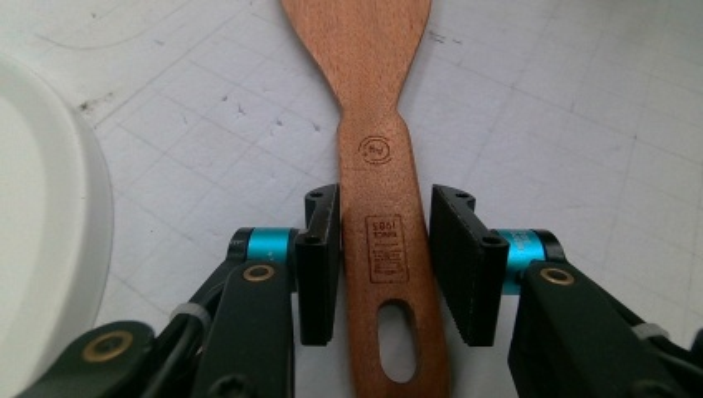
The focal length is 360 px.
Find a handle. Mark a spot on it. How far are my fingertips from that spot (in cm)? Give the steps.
Where the fingertips would meet: pixel (382, 222), depth: about 11.4 cm
Handle: pixel (387, 252), depth: about 9.0 cm
Forward = object depth - fingertip depth = 9.0 - 11.4 = -2.4 cm
Right of the fingertips: about -0.1 cm
Down from the fingertips: about 0.6 cm
Straight-line distance = sqrt(forward^2 + right^2 + down^2) = sqrt((-2.4)^2 + (-0.1)^2 + 0.6^2) = 2.5 cm
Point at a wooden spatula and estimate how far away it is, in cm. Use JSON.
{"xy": [360, 35], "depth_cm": 14.3}
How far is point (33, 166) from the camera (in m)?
0.111
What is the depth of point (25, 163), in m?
0.111
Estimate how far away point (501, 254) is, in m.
0.067
